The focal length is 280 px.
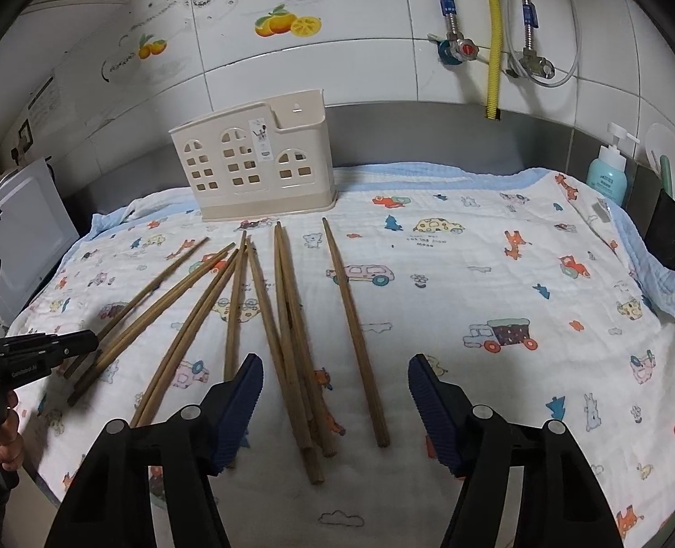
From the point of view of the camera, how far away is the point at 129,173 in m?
0.41

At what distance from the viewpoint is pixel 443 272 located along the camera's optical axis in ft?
0.73

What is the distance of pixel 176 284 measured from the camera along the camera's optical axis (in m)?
0.25

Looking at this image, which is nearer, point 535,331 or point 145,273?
point 535,331

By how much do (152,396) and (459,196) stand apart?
39.1 centimetres

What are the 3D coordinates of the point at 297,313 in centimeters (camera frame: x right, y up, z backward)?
(-2.9, -2.9, -19.9)

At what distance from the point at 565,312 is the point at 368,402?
0.580ft

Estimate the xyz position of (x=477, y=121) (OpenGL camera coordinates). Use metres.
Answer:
(0.220, 0.244, -0.348)

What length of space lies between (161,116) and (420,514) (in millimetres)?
614

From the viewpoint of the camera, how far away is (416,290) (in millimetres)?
211

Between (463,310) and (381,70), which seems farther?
(381,70)

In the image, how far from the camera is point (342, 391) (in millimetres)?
154

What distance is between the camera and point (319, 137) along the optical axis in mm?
276

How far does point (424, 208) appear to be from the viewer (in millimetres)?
310

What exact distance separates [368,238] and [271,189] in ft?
0.44

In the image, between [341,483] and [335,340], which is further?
[335,340]

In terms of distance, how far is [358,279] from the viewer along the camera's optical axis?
0.23 m

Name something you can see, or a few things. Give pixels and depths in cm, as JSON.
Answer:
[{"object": "utensil holder", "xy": [262, 163], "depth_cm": 29.2}, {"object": "cloth", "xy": [513, 275], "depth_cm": 20.9}]
